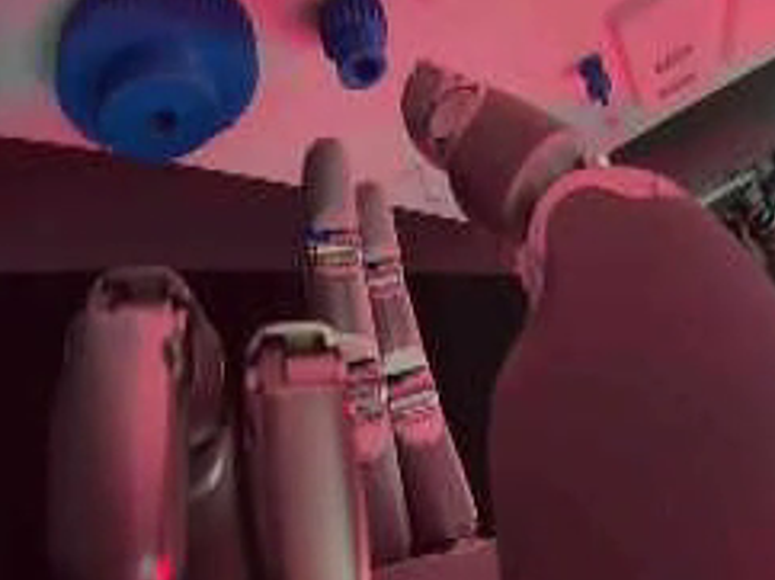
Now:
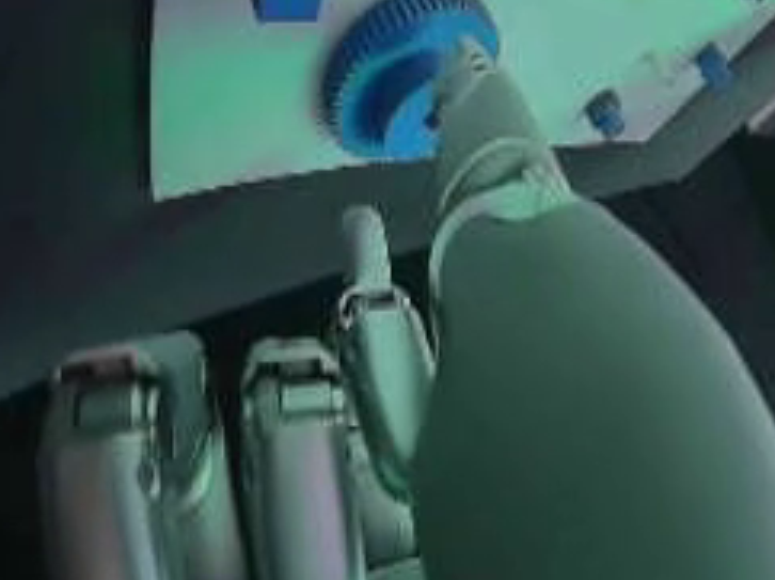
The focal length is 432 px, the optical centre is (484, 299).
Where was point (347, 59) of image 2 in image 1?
[70, 31]
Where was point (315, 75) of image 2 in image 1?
[51, 41]
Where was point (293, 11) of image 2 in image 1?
out of view
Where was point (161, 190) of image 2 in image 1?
out of view
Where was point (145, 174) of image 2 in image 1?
out of view
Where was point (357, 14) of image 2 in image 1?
out of view
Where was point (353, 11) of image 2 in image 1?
out of view
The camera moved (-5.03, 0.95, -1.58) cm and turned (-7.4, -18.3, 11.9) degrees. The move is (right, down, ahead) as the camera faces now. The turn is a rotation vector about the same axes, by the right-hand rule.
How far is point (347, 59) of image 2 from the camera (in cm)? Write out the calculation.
Same point in image 1: (70, 31)
Lens distortion: too large to triangulate
Depth ~ 11.3 cm
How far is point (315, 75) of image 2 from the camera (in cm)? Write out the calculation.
Same point in image 1: (51, 41)
Lens distortion: too large to triangulate
Depth ~ 12.1 cm
